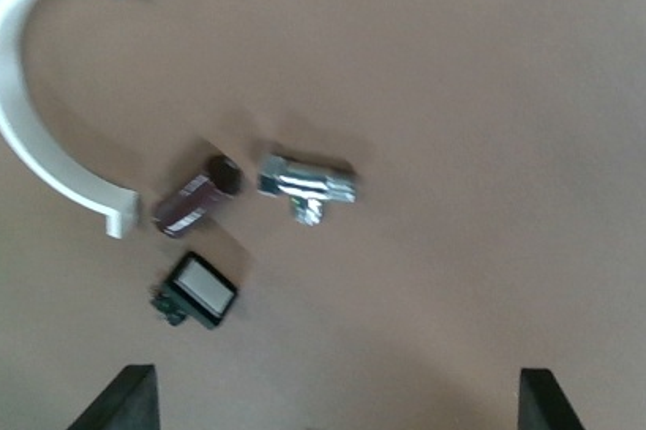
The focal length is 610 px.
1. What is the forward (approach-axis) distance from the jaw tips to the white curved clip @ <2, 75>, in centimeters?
21.9 centimeters
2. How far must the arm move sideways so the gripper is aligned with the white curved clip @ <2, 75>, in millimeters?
left 220 millimeters
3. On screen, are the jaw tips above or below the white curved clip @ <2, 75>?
below
